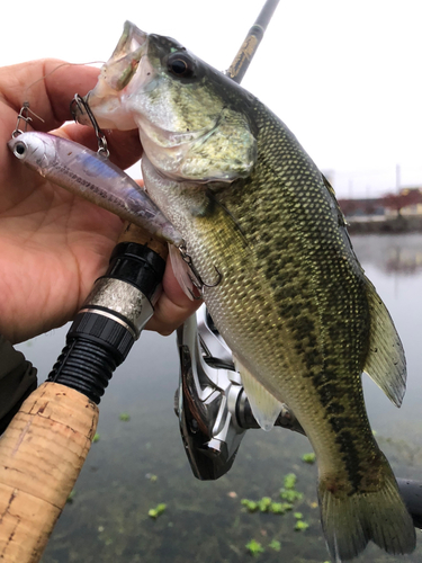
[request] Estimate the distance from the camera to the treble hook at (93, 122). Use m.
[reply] 0.167 m
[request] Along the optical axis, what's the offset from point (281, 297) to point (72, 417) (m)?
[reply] -0.034 m
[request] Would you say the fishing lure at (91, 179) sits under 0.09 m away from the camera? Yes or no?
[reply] no
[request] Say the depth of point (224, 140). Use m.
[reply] 0.171 m
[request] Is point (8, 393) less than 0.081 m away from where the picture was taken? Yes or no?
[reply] no
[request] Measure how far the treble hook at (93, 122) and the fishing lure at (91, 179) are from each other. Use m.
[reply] 0.024 m
